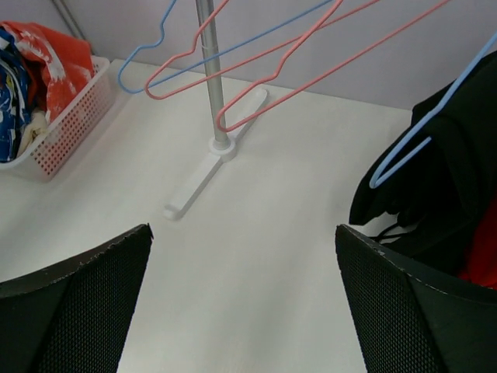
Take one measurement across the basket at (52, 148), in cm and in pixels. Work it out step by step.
True span ≈ 29.2 cm
Opposite edges: (21, 176), (107, 76)
Span in the image = √((107 - 21)² + (176 - 76)²) = 132 px
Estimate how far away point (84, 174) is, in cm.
66.0
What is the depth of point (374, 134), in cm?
62.0
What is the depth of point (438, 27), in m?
0.501
